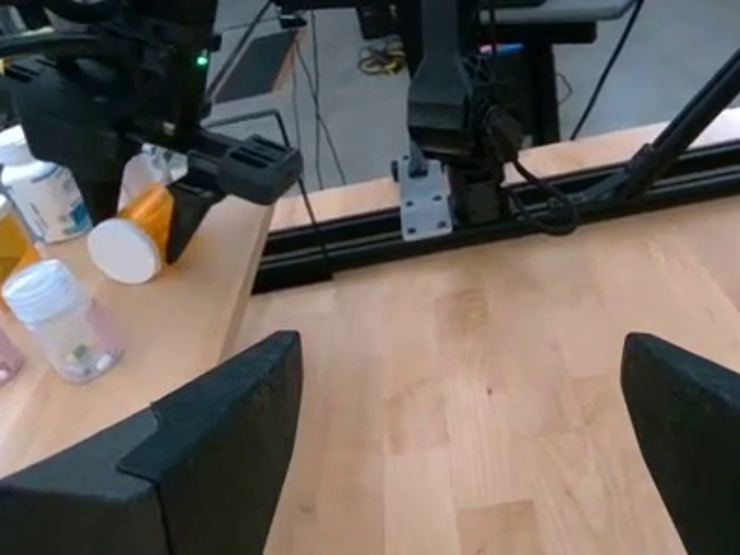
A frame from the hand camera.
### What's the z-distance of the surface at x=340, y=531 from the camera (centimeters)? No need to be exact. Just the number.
39

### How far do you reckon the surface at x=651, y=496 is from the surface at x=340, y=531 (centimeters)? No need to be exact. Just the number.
19

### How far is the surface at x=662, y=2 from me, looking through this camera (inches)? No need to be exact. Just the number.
141

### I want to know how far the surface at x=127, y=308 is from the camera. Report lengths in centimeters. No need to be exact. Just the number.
38

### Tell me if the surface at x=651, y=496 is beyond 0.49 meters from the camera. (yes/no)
No

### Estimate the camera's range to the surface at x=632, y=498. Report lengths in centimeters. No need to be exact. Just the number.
35

